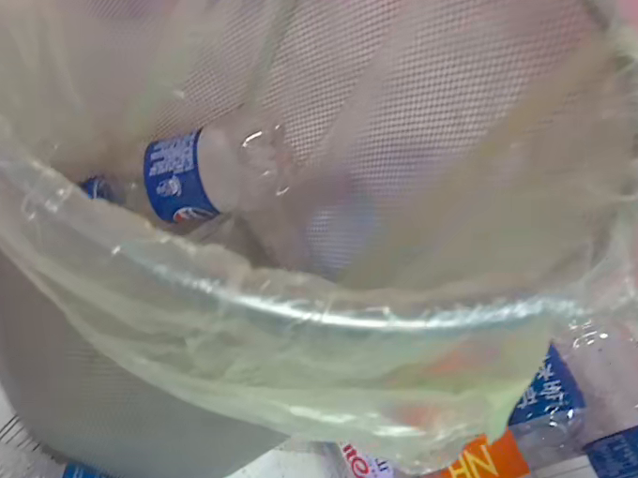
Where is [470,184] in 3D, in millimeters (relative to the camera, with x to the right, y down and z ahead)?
(64, -25, 319)

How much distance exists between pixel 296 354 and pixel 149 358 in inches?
1.85

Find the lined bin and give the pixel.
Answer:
(98, 397)

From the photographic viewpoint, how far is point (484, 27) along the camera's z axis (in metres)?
0.313

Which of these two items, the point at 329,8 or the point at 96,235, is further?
the point at 329,8

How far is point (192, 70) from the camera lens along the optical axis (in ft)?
1.295

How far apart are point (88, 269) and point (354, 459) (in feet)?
0.949

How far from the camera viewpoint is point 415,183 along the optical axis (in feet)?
1.168

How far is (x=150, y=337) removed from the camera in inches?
6.91

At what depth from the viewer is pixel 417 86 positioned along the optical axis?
1.139ft

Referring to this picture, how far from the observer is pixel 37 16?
277 millimetres

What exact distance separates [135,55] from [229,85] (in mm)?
69

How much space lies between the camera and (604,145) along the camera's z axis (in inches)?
9.70

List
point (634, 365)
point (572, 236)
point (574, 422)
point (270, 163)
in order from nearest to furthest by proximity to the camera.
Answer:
1. point (572, 236)
2. point (270, 163)
3. point (574, 422)
4. point (634, 365)

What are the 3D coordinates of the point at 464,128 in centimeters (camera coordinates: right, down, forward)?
(6.4, -5.1, 32.8)

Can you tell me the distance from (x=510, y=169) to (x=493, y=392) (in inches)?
4.26

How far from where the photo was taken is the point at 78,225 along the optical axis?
0.136 meters

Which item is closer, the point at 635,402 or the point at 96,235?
the point at 96,235
